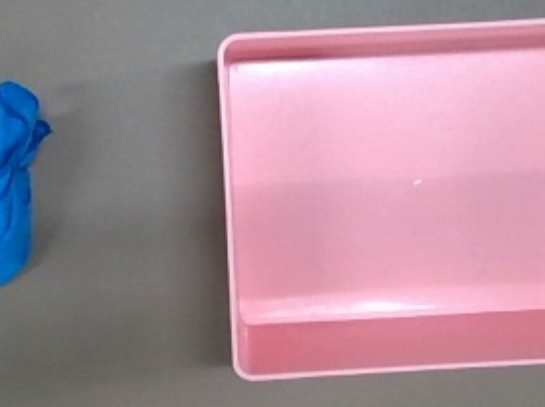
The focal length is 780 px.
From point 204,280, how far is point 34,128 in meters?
0.18

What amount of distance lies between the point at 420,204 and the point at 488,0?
0.540 ft

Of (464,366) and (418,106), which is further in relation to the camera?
(418,106)

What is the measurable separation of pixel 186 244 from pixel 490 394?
0.29 m

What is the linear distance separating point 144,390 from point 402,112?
0.31 meters

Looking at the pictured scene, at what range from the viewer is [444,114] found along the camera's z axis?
0.63 metres

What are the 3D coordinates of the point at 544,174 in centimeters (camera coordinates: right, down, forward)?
(21.5, -2.2, 64.2)

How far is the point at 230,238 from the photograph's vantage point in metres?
0.54

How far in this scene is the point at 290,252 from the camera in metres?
0.63

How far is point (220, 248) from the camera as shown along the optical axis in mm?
626

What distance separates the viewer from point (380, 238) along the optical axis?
0.64 metres

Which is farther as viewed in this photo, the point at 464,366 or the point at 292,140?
the point at 292,140

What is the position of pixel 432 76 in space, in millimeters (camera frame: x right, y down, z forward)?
(123, -98, 623)

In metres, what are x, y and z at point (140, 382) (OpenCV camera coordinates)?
(-0.111, 0.151, 0.637)

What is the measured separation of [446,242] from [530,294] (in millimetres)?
84

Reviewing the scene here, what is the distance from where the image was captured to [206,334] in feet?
2.09

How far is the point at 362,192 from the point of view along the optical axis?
630mm

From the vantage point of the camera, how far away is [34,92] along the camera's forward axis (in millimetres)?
597

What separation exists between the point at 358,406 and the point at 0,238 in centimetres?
32.5

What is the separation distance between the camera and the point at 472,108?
2.064 ft
